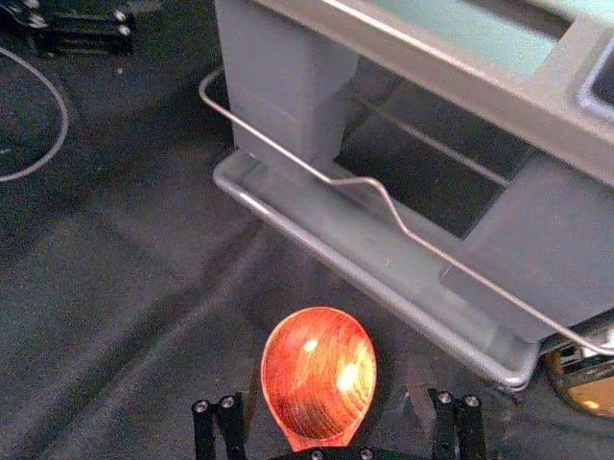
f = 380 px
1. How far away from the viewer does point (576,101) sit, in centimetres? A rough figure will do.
Point (576,101) sits about 11 centimetres away.
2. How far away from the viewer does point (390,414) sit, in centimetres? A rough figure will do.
Point (390,414) sits about 21 centimetres away.
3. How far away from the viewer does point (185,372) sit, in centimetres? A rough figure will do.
Point (185,372) sits about 21 centimetres away.
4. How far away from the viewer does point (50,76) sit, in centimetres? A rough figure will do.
Point (50,76) sits about 33 centimetres away.
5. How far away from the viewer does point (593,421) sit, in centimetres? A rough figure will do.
Point (593,421) sits about 21 centimetres away.
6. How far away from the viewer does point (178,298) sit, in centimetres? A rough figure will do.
Point (178,298) sits about 23 centimetres away.
